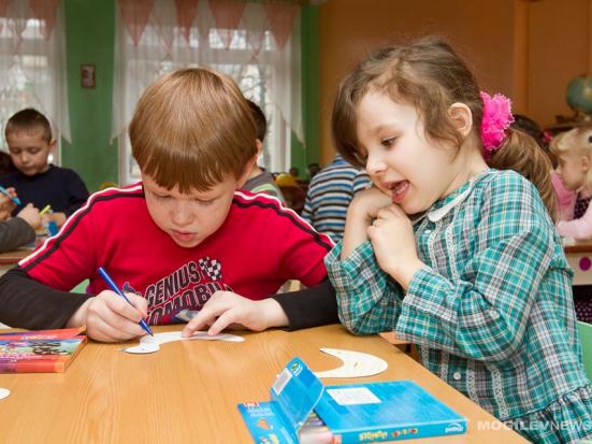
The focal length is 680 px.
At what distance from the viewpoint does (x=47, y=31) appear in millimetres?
6768

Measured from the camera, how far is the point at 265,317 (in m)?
1.10

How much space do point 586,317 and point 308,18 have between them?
537 centimetres

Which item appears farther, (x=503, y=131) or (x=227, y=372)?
(x=503, y=131)

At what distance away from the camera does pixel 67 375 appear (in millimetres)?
860

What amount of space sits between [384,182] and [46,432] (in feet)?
2.06

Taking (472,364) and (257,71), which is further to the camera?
(257,71)

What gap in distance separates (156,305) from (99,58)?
6.28m

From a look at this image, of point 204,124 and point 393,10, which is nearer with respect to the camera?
point 204,124

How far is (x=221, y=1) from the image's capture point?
7.14m

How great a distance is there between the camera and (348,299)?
1.12 m

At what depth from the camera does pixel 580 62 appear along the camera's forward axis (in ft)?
21.6

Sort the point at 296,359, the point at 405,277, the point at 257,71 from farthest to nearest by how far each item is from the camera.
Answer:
1. the point at 257,71
2. the point at 405,277
3. the point at 296,359

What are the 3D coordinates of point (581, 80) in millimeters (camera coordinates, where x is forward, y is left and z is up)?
(6149, -2590, 1285)

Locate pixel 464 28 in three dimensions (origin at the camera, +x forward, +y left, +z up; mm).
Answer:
(7098, -1759, 2017)

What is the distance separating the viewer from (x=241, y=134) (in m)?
1.13

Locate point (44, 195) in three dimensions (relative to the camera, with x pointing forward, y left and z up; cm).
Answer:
(398, 145, 16)

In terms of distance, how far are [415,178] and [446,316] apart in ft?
0.76

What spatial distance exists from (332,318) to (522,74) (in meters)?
6.43

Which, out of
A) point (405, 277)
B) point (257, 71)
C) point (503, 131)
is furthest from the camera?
point (257, 71)

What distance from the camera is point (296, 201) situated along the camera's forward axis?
20.9 feet

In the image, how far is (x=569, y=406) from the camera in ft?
3.21

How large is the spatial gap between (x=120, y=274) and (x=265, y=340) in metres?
0.39
